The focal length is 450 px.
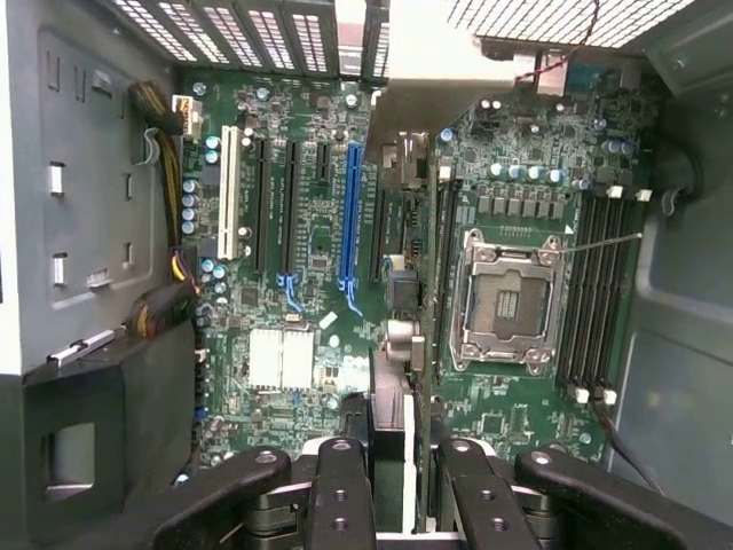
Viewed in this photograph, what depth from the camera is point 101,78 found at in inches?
8.39

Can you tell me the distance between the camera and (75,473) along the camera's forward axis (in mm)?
197

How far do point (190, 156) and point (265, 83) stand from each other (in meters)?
0.069

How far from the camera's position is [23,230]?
0.558 ft

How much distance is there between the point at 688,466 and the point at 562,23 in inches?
10.27

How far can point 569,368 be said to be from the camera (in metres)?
0.329

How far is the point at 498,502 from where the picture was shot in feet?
0.270

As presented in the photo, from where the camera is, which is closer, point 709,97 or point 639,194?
point 709,97

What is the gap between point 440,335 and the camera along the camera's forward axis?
0.323 m

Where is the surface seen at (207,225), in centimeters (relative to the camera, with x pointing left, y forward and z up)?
(10.7, 30.7, 3.8)

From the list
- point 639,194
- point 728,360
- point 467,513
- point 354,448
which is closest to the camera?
point 467,513

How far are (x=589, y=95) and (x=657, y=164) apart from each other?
0.066 metres

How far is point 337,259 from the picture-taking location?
0.314 meters

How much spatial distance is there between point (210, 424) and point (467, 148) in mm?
269

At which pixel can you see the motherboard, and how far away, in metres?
[310,288], 0.315 metres

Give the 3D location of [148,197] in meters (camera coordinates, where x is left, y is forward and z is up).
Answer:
(0.132, 0.273, 0.051)

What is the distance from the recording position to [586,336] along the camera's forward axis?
0.326m

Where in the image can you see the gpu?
(389, 379)

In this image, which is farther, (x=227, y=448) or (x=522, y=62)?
(x=227, y=448)
